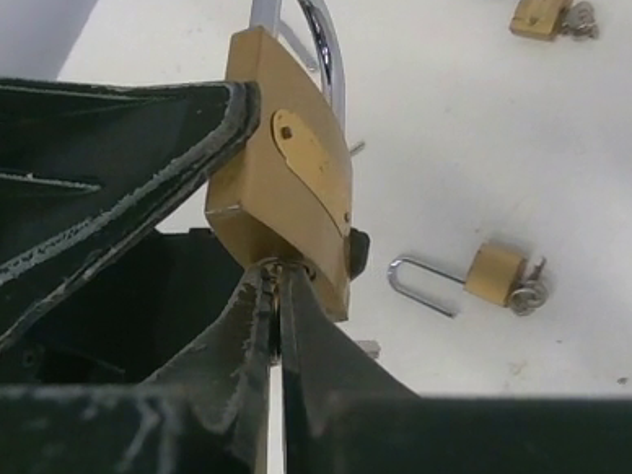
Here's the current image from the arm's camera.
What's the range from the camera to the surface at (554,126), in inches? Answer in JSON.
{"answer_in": 14.6}
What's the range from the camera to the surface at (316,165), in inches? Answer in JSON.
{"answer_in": 6.1}
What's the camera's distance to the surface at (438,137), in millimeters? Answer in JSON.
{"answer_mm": 409}
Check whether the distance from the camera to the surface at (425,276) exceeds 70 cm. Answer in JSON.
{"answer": false}
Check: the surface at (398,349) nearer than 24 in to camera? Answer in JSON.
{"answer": true}
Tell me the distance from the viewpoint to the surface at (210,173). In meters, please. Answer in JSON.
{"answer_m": 0.131}
